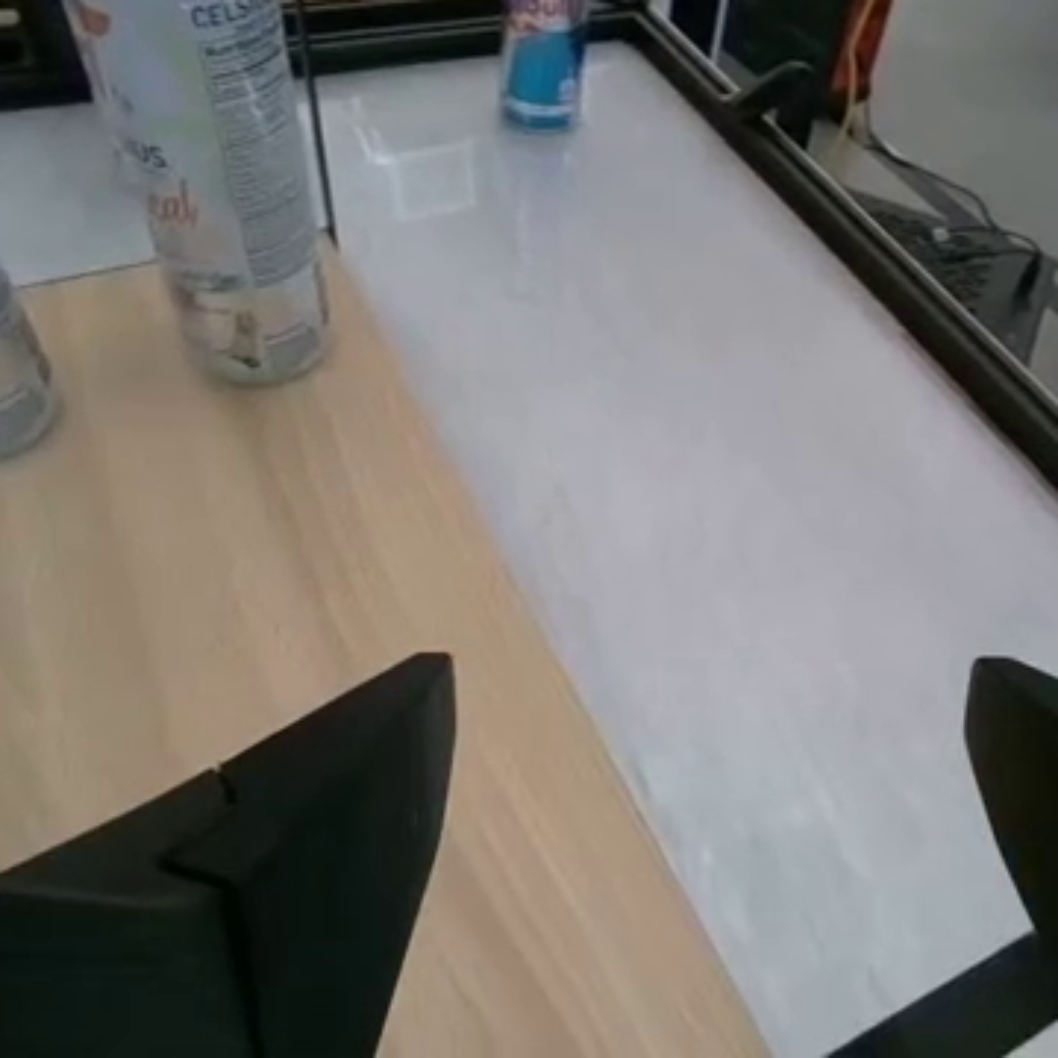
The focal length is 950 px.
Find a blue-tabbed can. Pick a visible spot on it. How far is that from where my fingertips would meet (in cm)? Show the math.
Where the fingertips would meet: at (729, 694), depth ≈ 10.9 cm
Blue-tabbed can: at (530, 104), depth ≈ 60.3 cm
Forward = object depth - fingertip depth = 60.3 - 10.9 = 49.4 cm
Right of the fingertips ≈ -7.9 cm
Down from the fingertips ≈ -29.1 cm
Total distance = √(forward² + right² + down²) = √(49.4² + (-7.9)² + (-29.1)²) = 57.9 cm
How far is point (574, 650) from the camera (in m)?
0.376
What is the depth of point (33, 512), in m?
0.329
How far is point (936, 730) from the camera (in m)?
0.372
